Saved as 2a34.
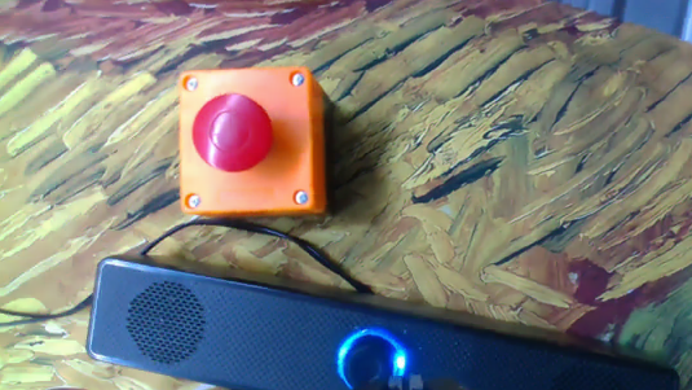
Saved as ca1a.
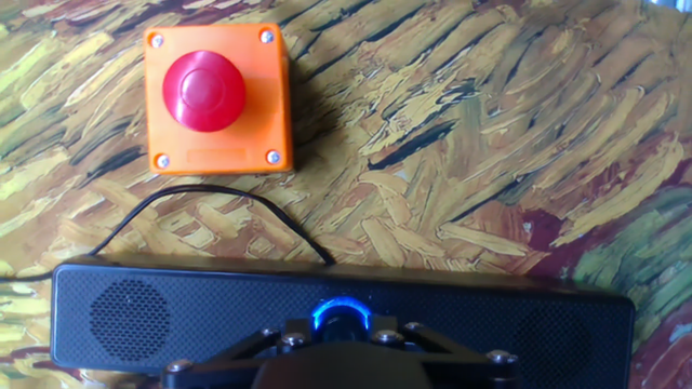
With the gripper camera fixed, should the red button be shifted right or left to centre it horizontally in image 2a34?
right
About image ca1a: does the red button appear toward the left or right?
left
